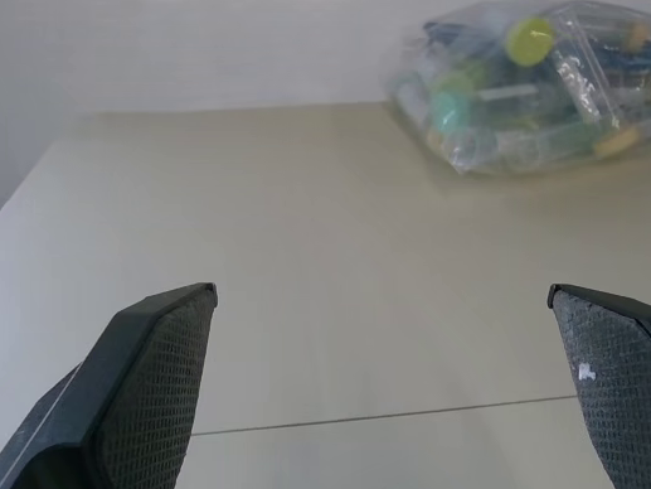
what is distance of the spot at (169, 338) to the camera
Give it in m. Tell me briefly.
Roughly 0.08 m.
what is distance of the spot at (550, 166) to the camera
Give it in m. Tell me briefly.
Roughly 0.40 m.
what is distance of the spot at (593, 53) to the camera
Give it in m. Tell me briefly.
Roughly 0.41 m.
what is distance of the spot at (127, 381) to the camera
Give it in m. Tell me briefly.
Roughly 0.06 m.
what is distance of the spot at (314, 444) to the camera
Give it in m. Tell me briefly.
Roughly 0.21 m.
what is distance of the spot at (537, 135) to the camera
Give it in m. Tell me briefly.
Roughly 0.39 m.
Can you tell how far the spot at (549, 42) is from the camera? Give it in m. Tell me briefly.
0.40 m.
